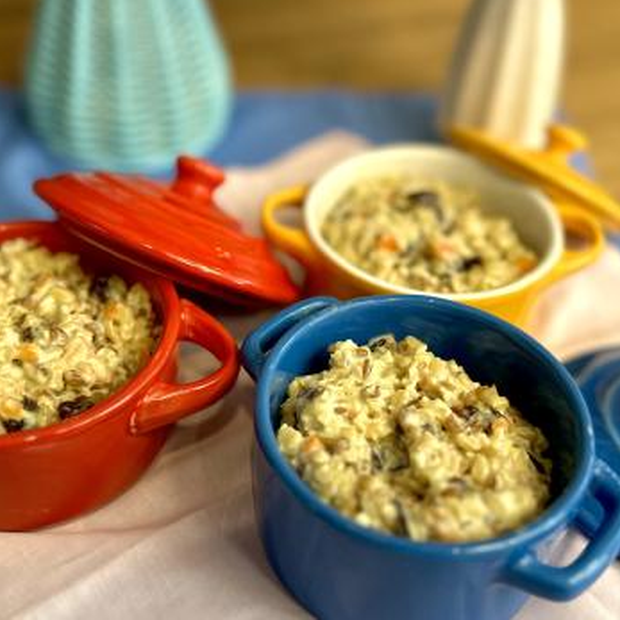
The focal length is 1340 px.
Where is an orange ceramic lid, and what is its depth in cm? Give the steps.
Pixel: (172, 231)
Opposite edges: (40, 181), (297, 288)
Span in pixels = sqrt((297 - 40)**2 + (288 - 181)**2) = 278 px
Actual span ~ 9.5 cm
Depth = focal length * actual span / span in pixels = 1340 * 9.5 / 278 = 45.8 cm
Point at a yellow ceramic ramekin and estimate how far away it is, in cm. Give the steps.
Pixel: (454, 170)
Opposite edges: (261, 213), (604, 238)
Span in pixels = sqrt((604 - 261)**2 + (238 - 213)**2) = 344 px
Actual span ~ 13.6 cm
Depth = focal length * actual span / span in pixels = 1340 * 13.6 / 344 = 53.0 cm
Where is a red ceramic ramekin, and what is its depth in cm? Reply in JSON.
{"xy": [24, 454], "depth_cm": 41.0}
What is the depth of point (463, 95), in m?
0.605
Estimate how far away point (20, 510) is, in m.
0.432
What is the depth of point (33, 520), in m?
0.439
